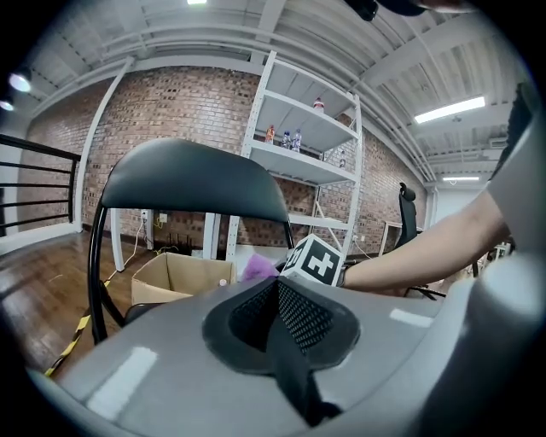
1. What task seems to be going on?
handling a purple item near a box
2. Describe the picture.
A fisheye view shows a person's arm reaching in beside a black-and-white marker cube and a purple item, with a black chair, an open cardboard box, a white shelving unit and a brick wall behind.
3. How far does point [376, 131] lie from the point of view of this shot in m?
1.95 meters
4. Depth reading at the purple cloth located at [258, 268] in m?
0.27 meters
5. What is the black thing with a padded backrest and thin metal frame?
a folding chair
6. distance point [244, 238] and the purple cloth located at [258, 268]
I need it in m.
1.16 meters
